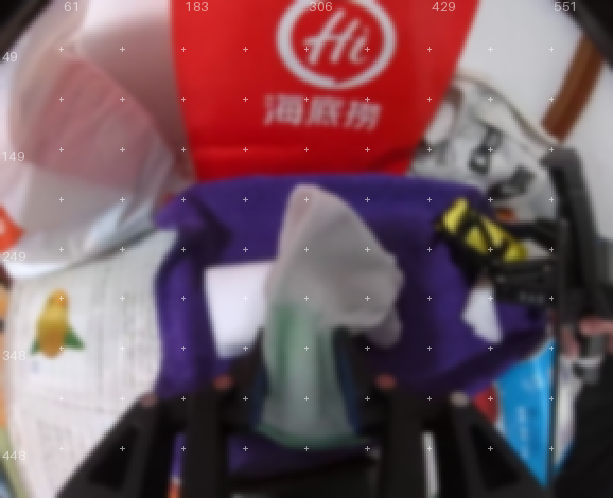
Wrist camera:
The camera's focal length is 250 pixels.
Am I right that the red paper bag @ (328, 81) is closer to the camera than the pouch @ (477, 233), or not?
Yes.

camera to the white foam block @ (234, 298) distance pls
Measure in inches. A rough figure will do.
Roughly 5 in.

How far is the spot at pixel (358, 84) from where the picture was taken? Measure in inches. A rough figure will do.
I'd estimate 6 in.

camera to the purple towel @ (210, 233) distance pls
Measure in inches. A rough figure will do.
Maybe 7 in.

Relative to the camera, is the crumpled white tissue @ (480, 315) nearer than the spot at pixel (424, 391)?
No.

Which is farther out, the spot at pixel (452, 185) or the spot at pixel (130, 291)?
The spot at pixel (452, 185), I'd say.

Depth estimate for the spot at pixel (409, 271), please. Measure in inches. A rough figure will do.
About 8 in.

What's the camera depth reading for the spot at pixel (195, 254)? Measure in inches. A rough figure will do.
About 6 in from the camera.

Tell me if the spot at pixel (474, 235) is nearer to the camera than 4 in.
No.

